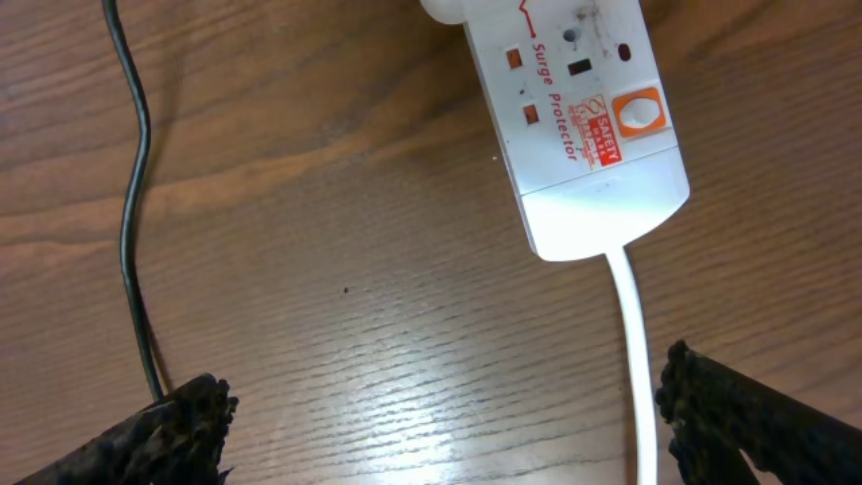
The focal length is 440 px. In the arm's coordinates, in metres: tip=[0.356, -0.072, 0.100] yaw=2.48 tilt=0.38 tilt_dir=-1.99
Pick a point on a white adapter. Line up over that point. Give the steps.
White adapter: at (563, 59)
Spot straight below the gripper: (451, 301)
Error right in the image ~ 0.044 m
Error up in the image ~ 0.099 m
Image right, in the arm's axes = (cos(yaw), sin(yaw)) = (cos(2.48), sin(2.48)) = (-0.789, 0.614)
Image up, in the arm's axes = (-sin(yaw), cos(yaw)) = (-0.614, -0.789)
Move = error right * image right + error up * image up = 0.044 * (-0.789, 0.614) + 0.099 * (-0.614, -0.789) = (-0.096, -0.051) m
New position = tip + move = (0.356, -0.072) + (-0.096, -0.051) = (0.260, -0.123) m
Length of the move = sqrt((-0.096)**2 + (-0.051)**2) = 0.109 m
Lined up to begin with (within 0.02 m)? 0.109 >= 0.02, so no
